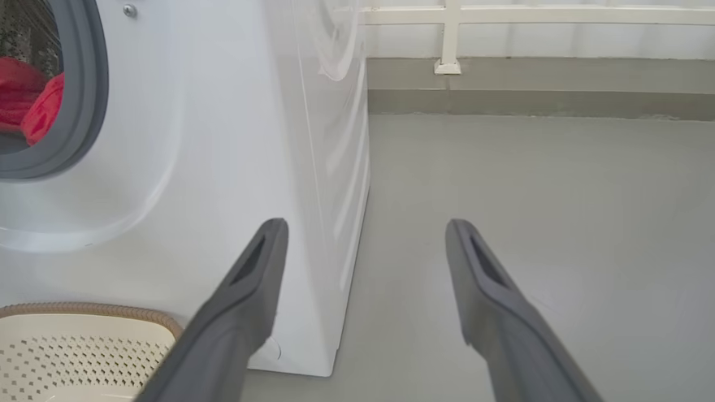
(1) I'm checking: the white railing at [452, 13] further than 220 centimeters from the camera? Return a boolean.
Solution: false
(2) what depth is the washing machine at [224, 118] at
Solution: Approximately 27.9 centimeters.
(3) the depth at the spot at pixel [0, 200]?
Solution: The depth is 39.1 centimeters.
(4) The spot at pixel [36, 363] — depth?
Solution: Its depth is about 48.4 centimeters.
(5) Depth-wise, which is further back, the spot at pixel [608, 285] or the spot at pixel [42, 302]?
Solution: The spot at pixel [608, 285] is further.
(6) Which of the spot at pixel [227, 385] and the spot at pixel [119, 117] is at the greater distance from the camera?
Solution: The spot at pixel [119, 117].
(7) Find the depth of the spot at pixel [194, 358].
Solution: I'd estimate 6.8 centimeters.
